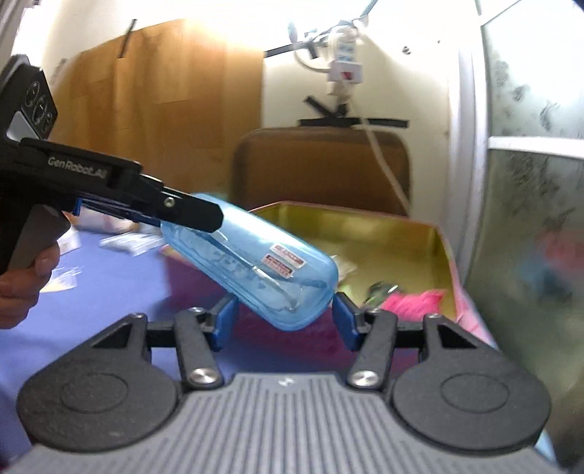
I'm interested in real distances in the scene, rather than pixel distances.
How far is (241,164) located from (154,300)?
1.150 ft

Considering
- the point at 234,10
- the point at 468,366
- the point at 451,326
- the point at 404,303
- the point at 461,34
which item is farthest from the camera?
the point at 234,10

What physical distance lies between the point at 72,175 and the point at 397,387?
0.14 m

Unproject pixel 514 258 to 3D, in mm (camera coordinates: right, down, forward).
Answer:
(386, 42, 330)

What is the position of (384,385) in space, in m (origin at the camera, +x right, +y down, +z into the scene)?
(0.024, 0.036, 0.054)

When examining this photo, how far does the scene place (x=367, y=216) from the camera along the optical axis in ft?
1.53

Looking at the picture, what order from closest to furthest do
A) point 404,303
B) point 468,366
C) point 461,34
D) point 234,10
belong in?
point 468,366, point 404,303, point 461,34, point 234,10

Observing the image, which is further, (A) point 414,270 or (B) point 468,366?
(A) point 414,270

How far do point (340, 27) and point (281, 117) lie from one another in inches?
9.10

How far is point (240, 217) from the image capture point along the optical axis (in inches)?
6.39

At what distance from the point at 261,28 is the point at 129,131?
417 millimetres

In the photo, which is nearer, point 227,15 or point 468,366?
point 468,366

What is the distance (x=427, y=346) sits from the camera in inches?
2.57

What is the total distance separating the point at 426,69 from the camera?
0.45m

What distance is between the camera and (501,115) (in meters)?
0.34

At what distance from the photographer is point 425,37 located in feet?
1.40

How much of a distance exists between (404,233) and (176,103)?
0.57 meters

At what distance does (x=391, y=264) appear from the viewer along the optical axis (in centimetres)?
41.6

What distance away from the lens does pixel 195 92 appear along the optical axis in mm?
538

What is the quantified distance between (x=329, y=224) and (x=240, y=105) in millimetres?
318

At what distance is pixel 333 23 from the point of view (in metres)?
0.42

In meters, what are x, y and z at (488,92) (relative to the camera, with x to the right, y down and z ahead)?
(0.402, -0.276, 0.361)
